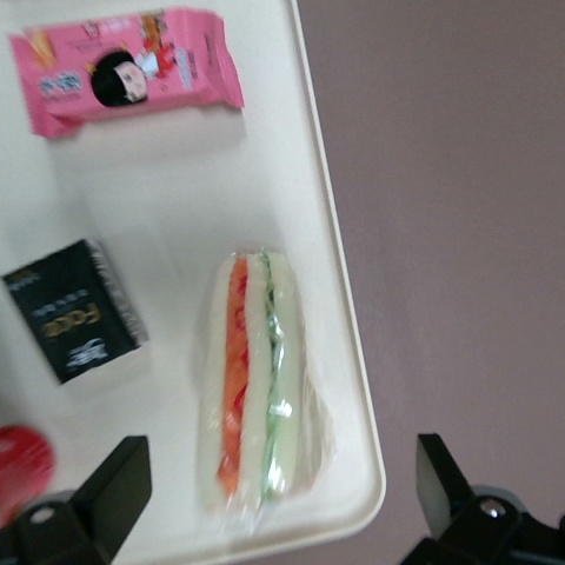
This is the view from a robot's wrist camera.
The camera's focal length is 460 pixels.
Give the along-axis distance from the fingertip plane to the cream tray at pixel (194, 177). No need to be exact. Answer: 15 cm.
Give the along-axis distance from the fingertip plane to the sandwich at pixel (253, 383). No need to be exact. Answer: 9 cm.
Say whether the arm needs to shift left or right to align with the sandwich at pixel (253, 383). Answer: Left.
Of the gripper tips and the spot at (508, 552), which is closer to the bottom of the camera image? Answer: The spot at (508, 552).
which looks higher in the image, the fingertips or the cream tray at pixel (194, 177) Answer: The cream tray at pixel (194, 177).
